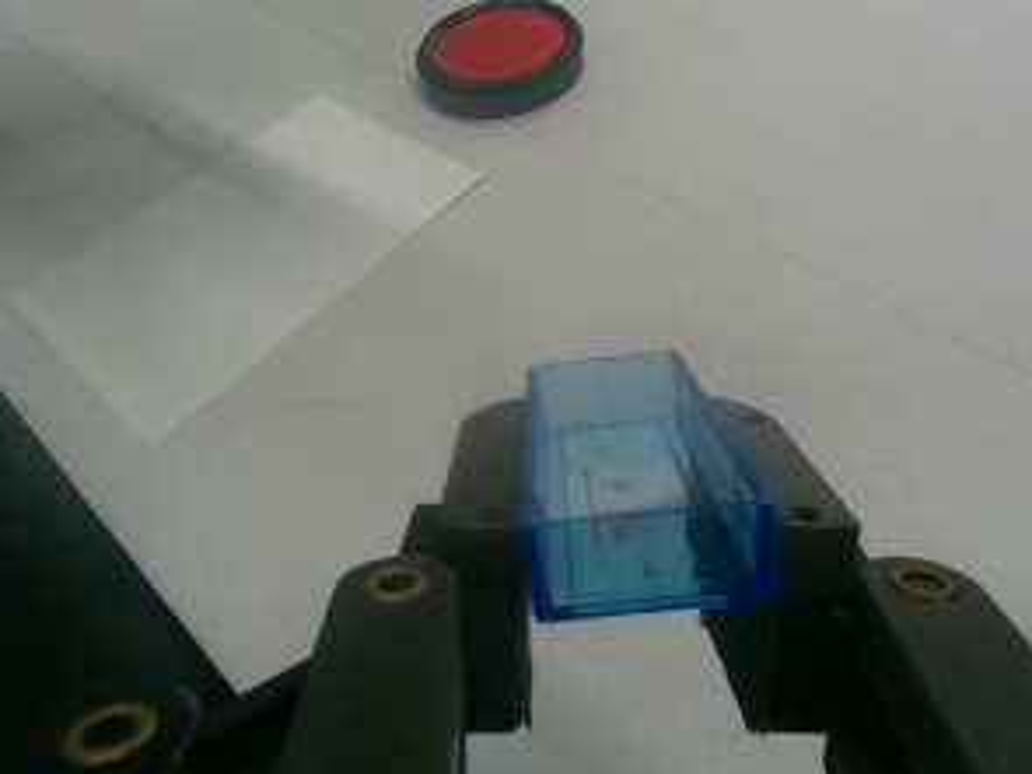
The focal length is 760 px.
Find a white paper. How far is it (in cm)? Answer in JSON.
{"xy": [173, 306], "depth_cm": 26.4}
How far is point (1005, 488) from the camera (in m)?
0.187
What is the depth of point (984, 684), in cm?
5.8
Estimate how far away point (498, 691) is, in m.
0.079
